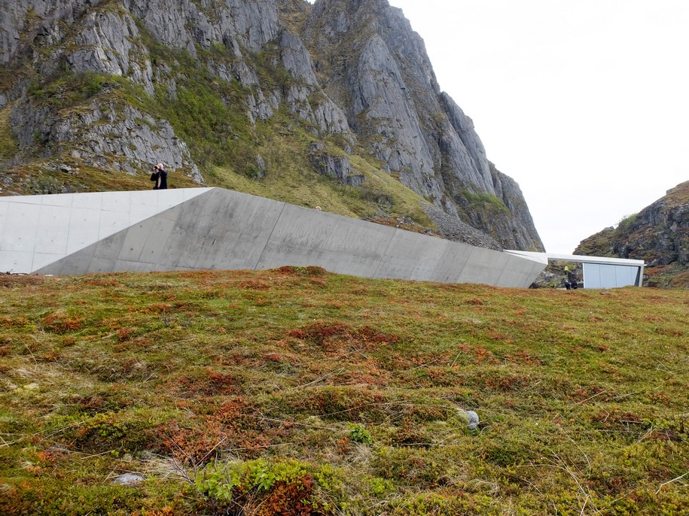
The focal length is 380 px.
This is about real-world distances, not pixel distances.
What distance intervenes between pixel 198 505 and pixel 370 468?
2041mm

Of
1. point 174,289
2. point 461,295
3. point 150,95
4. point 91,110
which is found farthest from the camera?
point 150,95

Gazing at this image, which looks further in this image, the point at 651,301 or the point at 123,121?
the point at 123,121

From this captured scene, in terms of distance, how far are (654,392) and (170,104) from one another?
221 ft

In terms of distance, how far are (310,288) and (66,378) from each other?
989 cm

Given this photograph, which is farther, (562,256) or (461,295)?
(562,256)

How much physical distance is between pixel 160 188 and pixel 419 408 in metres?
16.0

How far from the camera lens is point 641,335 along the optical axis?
1193cm

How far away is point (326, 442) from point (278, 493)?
146 centimetres

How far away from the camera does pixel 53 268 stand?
14047 millimetres

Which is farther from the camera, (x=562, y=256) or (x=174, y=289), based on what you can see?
(x=562, y=256)

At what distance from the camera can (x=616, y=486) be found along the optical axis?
14.7 ft

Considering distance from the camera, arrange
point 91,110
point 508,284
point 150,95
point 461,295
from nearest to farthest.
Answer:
point 461,295, point 508,284, point 91,110, point 150,95

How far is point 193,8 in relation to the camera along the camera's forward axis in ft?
245

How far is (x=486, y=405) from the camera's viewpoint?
22.2 ft

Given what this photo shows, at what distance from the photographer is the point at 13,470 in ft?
12.5

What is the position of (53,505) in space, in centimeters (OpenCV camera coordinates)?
(-267, 227, 345)

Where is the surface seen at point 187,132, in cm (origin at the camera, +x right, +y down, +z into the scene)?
(-2457, -1967, 5897)

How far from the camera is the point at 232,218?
18.6 m

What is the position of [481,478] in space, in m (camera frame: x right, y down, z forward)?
(1.70, 2.73, 4.66)

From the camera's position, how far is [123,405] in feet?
18.6

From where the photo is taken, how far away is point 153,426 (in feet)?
16.5

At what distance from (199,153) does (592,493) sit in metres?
61.2
